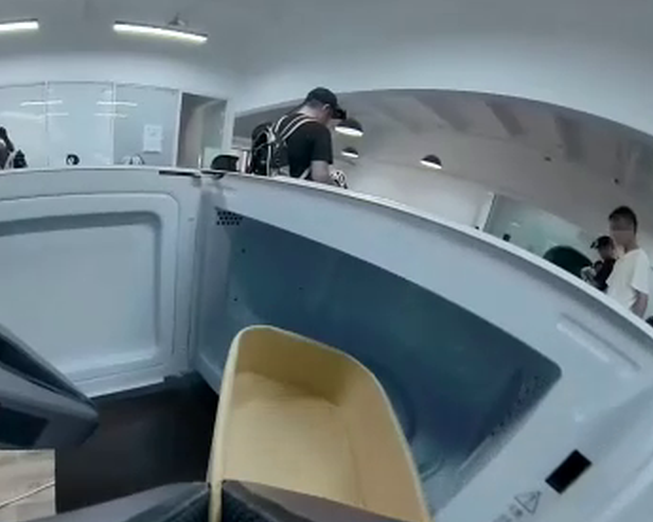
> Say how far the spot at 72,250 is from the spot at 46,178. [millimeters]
Around 68 mm.
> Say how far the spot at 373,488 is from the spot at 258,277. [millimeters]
Around 290 mm.
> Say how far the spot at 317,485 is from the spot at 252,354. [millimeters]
Around 89 mm.
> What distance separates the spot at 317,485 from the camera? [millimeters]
Around 132 mm.
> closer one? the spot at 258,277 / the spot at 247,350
The spot at 247,350.
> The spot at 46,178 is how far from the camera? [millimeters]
Around 152 mm.
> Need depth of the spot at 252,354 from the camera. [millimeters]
Around 171 mm.
